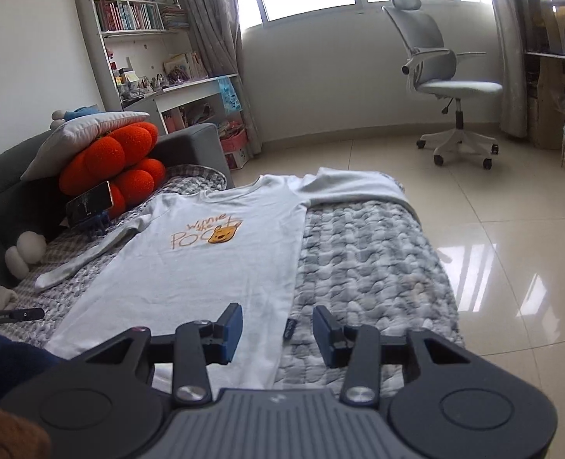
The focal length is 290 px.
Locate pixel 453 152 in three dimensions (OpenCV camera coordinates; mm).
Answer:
(1087, -495, 1557)

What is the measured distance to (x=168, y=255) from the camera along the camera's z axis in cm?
43.7

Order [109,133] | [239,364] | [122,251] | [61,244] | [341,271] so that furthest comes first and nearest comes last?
[109,133] → [61,244] → [122,251] → [341,271] → [239,364]

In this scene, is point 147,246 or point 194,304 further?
point 147,246

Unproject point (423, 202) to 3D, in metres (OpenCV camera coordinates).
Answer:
(0.622, -0.123, 1.167)

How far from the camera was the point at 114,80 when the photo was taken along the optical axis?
1.270 meters

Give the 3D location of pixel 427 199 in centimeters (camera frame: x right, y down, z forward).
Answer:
(65.0, -14.0, 117.9)

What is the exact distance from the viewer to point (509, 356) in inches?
18.99

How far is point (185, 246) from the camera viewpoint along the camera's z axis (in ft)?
1.475

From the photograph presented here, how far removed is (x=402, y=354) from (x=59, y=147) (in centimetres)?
91.8

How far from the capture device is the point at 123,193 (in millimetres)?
740

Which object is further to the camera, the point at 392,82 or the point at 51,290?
the point at 392,82

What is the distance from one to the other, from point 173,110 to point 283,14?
1146 millimetres

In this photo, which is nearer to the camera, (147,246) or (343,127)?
(147,246)

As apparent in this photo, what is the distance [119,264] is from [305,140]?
2.066 meters

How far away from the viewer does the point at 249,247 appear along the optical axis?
1.305 feet

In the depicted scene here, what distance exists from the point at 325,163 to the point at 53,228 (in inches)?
62.62

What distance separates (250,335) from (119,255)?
0.346m

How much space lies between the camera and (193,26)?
181.9cm

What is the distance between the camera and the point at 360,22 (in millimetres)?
1682

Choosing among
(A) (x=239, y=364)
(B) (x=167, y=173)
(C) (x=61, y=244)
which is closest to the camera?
(A) (x=239, y=364)

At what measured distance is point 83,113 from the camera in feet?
2.522

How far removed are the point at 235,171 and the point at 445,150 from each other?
4.960 feet
